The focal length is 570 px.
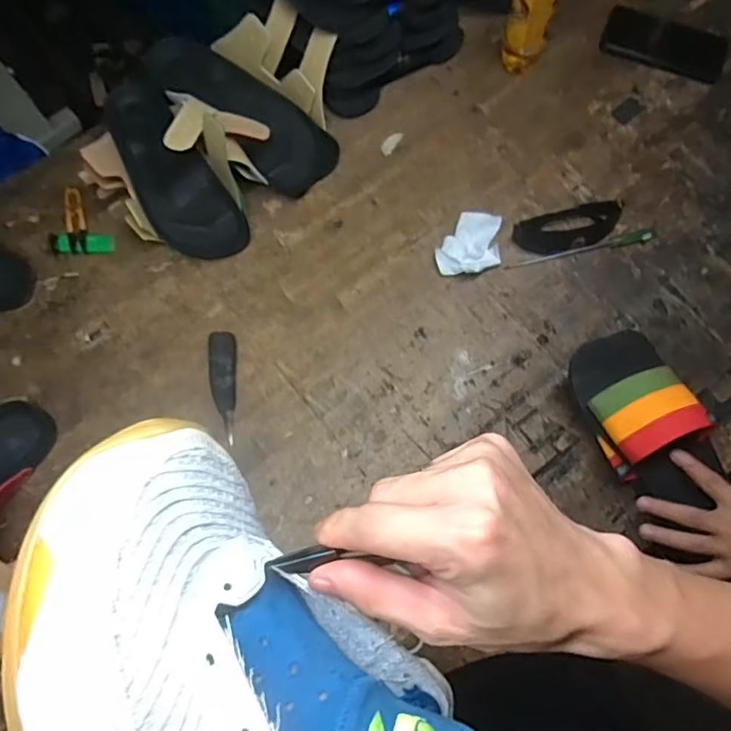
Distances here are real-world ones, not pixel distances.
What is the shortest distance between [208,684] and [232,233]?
1.993 ft

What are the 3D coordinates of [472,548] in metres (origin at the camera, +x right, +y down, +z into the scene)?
(0.038, 0.066, 0.201)

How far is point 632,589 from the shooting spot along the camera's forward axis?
0.792 ft

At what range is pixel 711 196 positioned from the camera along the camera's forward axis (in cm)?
74.9

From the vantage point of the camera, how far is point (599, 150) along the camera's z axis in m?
0.78

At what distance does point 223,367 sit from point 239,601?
0.47m

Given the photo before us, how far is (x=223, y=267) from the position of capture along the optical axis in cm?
73.0

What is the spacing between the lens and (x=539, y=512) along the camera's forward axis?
234 millimetres

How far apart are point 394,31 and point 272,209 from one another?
271mm

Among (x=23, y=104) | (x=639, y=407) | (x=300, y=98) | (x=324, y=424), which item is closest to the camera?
(x=639, y=407)

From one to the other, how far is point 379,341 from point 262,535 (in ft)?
1.50

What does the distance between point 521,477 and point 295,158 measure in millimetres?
618

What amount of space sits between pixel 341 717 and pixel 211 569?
0.245ft

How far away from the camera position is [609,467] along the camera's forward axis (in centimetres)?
63.5

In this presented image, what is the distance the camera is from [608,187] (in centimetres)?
75.4

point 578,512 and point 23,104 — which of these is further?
point 23,104

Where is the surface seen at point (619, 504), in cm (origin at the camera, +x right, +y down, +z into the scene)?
(28.7, 15.7, 62.9)

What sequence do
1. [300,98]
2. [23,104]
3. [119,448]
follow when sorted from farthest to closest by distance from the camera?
[23,104] > [300,98] > [119,448]

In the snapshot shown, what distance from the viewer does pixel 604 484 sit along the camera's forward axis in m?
0.64

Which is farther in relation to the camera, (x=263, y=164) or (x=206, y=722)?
(x=263, y=164)

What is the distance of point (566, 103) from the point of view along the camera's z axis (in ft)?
2.64

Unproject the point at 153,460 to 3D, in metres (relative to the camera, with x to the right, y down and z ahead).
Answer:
(-0.082, 0.037, 0.222)

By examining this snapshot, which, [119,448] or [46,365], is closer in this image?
[119,448]
